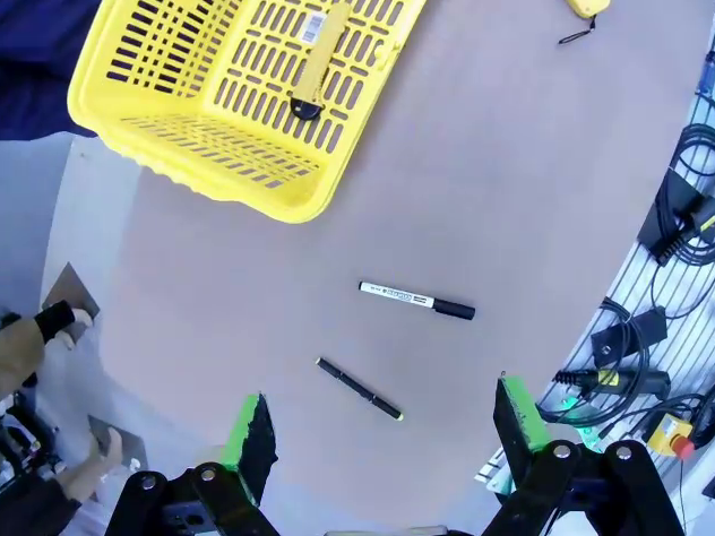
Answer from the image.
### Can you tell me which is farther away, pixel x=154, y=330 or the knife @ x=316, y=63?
pixel x=154, y=330

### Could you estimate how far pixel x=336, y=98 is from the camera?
about 42.7 cm

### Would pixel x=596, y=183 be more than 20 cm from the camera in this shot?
yes

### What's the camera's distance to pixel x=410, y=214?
about 45.1 cm

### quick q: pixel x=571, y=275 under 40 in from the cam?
yes

